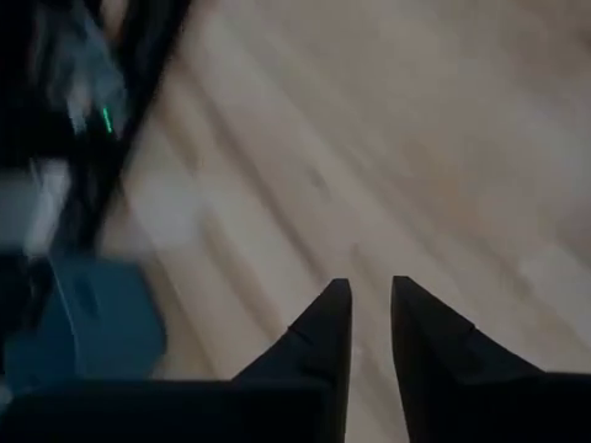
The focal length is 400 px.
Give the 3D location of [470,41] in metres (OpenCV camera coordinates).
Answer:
(0.084, -0.087, 0.187)

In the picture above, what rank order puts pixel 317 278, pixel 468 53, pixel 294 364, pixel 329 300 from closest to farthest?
pixel 294 364 < pixel 329 300 < pixel 468 53 < pixel 317 278

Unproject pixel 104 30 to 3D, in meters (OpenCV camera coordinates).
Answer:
(-0.209, -0.210, 0.455)

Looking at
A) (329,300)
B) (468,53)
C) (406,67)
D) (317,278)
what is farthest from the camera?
(317,278)

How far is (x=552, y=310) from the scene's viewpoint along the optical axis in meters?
0.164

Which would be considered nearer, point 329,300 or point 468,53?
point 329,300

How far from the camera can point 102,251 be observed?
1.639ft

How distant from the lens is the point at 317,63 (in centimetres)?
25.6

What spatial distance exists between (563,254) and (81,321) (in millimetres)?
338

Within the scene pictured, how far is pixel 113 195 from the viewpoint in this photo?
0.465m

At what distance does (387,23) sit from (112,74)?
11.73 inches

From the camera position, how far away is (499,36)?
17.8 cm

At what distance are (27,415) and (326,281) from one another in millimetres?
220

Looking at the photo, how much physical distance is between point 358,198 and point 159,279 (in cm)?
24.9

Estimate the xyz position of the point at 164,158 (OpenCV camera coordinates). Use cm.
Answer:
(-12.4, -6.0, 39.3)

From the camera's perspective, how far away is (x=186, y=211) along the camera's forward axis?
0.367 meters

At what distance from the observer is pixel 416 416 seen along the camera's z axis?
78 millimetres

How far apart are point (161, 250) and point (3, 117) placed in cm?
16.6

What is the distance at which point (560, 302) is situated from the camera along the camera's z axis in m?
0.162

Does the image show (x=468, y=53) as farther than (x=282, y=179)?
No

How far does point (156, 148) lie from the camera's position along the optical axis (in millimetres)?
403

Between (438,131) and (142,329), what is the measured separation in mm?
298

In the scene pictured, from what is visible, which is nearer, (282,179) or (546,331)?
(546,331)
